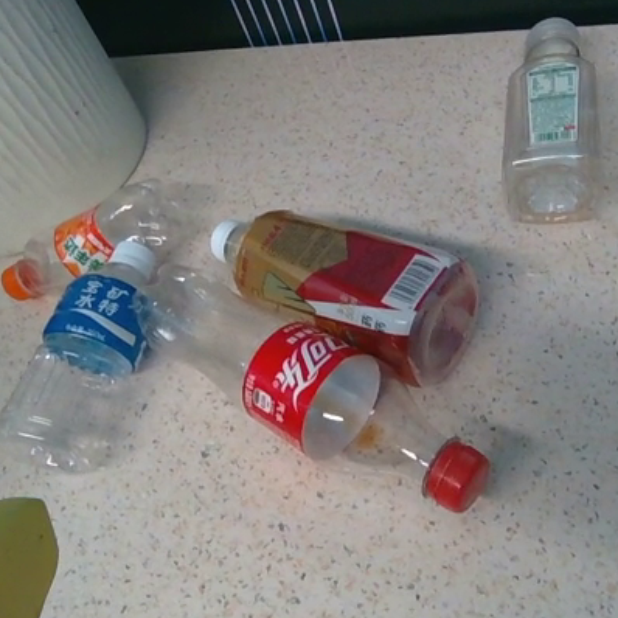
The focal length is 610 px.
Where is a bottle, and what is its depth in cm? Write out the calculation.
Position in the image: (550, 129)
Endpoints: (506, 120), (597, 120)
Apparent size = 597 - 506 = 91 px
Physical size: about 5.2 cm
Distance = focal length * physical size / apparent size = 610 * 5.2 / 91 = 34.9 cm
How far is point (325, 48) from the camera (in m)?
0.600
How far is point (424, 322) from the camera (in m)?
0.305
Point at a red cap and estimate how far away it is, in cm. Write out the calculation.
Position in the image: (457, 475)
Endpoints: (440, 505), (474, 449)
Apparent size = sqrt((474 - 440)^2 + (505 - 449)^2) = 66 px
Physical size: about 2.9 cm
Distance = focal length * physical size / apparent size = 610 * 2.9 / 66 = 26.8 cm
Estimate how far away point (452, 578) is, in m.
0.286
